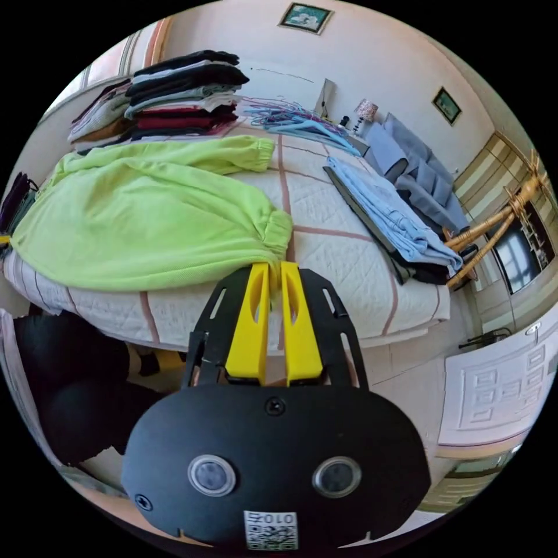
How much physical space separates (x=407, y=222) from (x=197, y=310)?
0.297 m

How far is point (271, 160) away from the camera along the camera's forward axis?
29.2 cm

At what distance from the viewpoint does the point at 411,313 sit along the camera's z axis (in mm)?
221

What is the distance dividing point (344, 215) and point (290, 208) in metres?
0.098

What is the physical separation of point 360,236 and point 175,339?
0.994ft

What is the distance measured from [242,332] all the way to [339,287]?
148mm

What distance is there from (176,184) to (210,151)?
0.073 m

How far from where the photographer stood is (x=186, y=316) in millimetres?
156

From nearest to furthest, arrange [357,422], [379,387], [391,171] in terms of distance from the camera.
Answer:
1. [357,422]
2. [379,387]
3. [391,171]

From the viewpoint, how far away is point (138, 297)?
14.1 cm

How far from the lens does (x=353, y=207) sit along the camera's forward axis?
25.8 centimetres

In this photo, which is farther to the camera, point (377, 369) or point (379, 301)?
point (377, 369)

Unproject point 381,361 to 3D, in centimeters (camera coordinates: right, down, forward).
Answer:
(55.5, 42.3, 72.5)

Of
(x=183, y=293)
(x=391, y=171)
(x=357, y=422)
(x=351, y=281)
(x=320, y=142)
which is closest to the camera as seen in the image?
(x=357, y=422)

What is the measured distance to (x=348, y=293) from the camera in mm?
190

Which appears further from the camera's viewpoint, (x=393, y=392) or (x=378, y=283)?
(x=393, y=392)

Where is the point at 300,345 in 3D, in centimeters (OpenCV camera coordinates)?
(0.9, 2.7, 6.9)

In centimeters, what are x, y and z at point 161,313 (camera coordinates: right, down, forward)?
(-13.1, 3.3, 15.1)

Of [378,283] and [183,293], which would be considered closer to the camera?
[183,293]

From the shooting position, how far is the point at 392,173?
101.1cm

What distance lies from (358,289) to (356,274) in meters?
0.021

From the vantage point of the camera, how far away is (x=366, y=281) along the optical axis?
0.201 meters

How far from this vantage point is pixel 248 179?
0.777ft
